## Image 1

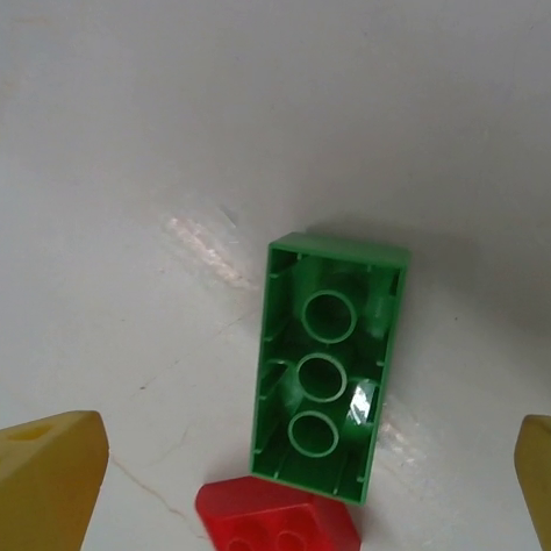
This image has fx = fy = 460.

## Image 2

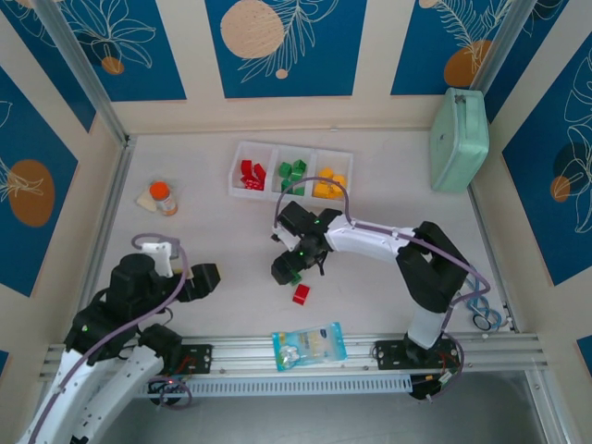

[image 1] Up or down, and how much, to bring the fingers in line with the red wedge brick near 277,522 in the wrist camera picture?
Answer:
4.7 centimetres down
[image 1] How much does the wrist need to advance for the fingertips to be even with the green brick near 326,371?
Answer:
2.3 centimetres
